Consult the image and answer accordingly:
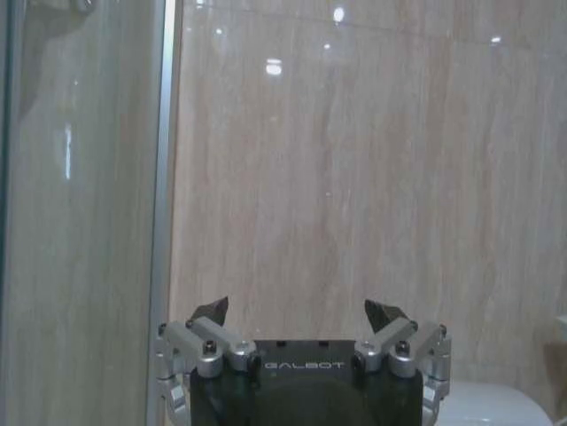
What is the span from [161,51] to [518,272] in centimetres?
87.0

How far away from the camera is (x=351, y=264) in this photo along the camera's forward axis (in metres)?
0.649

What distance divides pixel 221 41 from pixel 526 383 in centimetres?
89.2

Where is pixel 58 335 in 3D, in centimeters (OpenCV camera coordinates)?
(-48.6, 19.0, 61.9)

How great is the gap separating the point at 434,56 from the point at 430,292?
412mm

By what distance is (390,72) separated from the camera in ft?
2.166

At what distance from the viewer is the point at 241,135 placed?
25.29 inches

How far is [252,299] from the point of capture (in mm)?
627

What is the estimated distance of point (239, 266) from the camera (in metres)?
0.630

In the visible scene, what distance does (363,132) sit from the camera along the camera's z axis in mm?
657

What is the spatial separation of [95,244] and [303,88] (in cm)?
51.4

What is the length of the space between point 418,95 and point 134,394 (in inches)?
30.54

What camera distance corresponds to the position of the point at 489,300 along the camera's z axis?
64.4 centimetres

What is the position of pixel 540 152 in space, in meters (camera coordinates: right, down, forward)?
(0.604, -0.115, 0.662)

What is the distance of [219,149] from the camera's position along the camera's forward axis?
63.8 cm

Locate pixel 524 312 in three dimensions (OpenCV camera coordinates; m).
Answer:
(0.546, 0.162, 0.640)

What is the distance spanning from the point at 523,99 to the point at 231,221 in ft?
2.348

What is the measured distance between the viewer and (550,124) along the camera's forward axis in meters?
0.664
